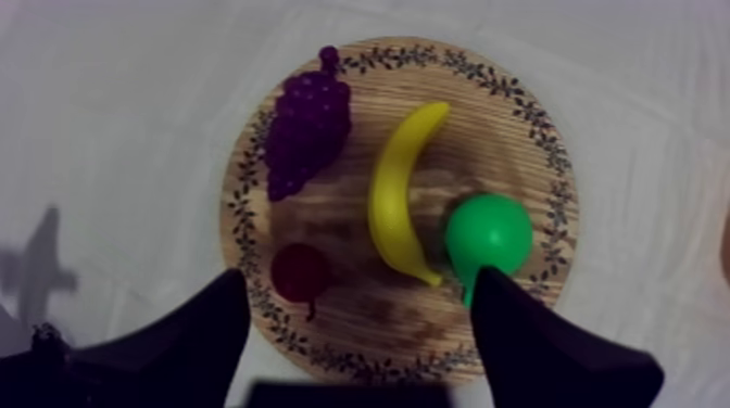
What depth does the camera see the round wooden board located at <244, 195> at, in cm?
approximately 35.7cm
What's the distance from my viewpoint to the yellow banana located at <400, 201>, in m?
approximately 0.320m
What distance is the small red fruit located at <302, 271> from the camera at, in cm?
approximately 31.8cm
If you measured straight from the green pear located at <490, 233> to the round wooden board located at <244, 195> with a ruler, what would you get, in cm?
approximately 20.8cm
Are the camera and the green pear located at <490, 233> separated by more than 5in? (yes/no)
yes
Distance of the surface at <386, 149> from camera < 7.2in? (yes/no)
no
